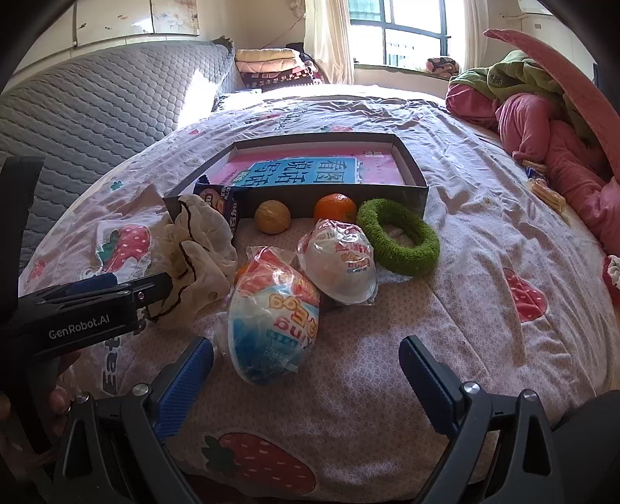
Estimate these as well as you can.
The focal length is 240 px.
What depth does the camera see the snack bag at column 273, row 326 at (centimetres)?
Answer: 10 cm
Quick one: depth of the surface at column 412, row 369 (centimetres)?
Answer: 9 cm
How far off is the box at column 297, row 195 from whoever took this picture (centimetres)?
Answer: 22 cm
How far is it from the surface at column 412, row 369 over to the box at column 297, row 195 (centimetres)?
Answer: 18 cm
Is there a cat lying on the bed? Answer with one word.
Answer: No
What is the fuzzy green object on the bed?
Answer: A green ring
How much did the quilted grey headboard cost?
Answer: The photo doesn't show what the headboard cost, so I can't tell.
